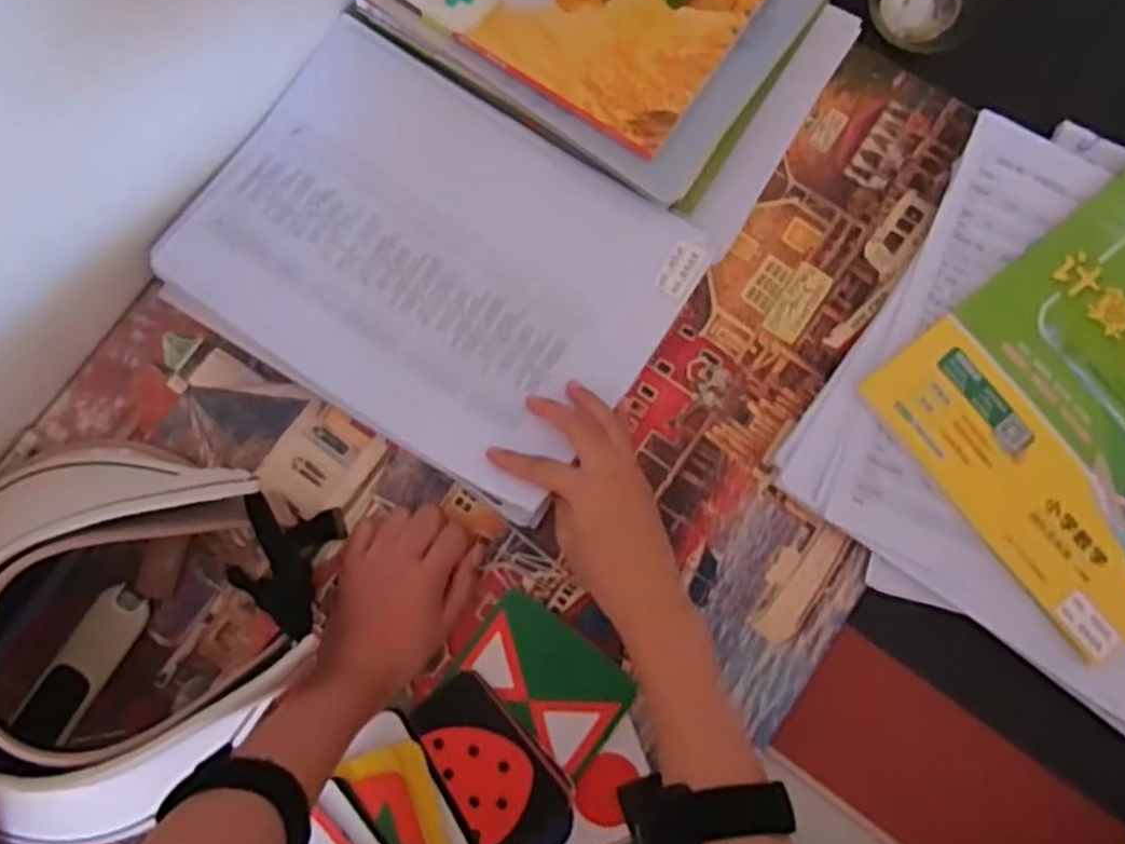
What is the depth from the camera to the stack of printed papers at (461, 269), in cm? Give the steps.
Opposite edges: (239, 147), (626, 394)
Actual size parallel to the image plane ≈ 29.6 cm
Size in the image = sqrt((626 - 239)^2 + (394 - 147)^2) = 459 px
Focal length ≈ 850 px
Depth = focal length * actual size / size in the image = 850 * 29.6 / 459 = 54.8 cm
